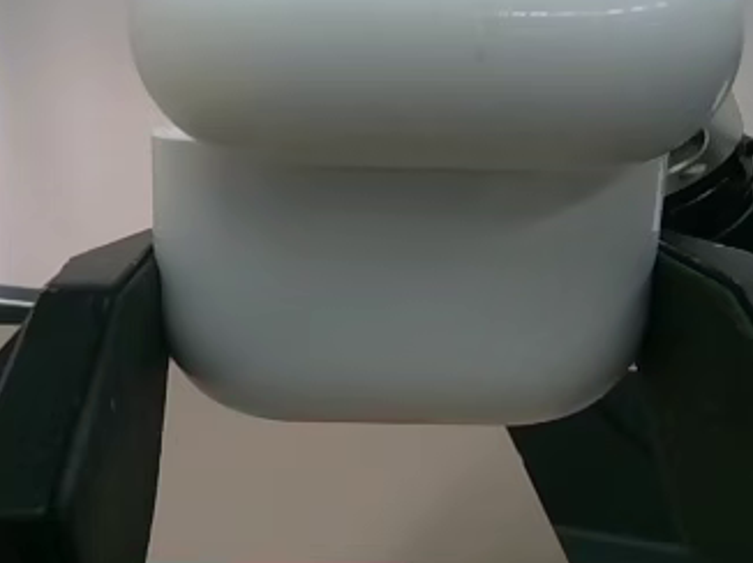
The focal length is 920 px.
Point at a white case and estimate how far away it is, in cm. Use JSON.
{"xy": [414, 176], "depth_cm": 8.5}
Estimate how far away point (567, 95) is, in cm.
7.2
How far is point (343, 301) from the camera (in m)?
0.089
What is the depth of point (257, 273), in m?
0.089
